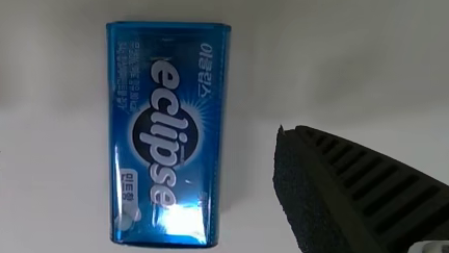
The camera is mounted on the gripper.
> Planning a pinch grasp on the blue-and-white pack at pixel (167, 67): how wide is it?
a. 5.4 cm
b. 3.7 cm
b
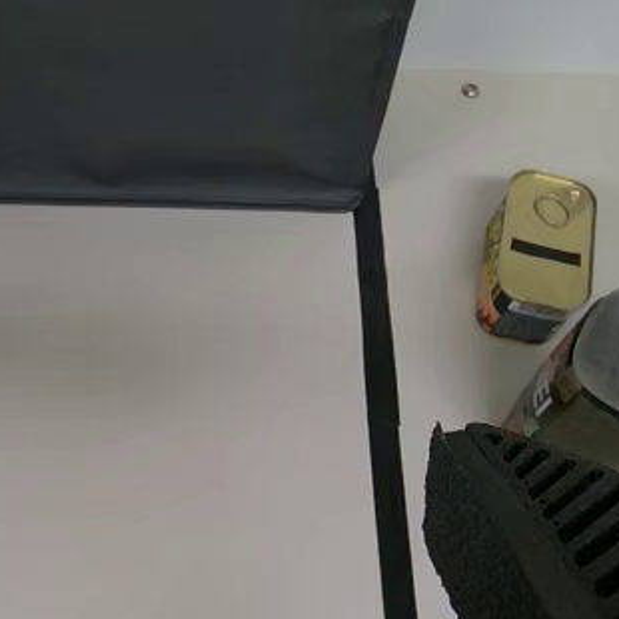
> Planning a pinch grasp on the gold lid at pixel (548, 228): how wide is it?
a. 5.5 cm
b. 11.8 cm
a
